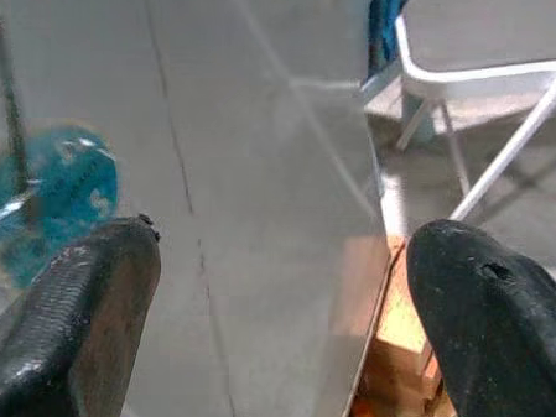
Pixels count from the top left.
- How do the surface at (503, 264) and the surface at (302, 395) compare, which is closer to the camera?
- the surface at (503, 264)
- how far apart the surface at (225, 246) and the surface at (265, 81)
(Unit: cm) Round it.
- ~13 cm
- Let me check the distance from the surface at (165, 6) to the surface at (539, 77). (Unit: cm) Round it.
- ~63 cm
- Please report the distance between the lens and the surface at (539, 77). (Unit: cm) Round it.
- ~73 cm
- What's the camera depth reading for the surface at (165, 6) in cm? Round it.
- ~28 cm
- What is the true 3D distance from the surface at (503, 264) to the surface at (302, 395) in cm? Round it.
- ~45 cm
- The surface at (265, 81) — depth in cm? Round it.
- ~39 cm
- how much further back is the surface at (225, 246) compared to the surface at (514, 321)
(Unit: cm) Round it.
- ~28 cm
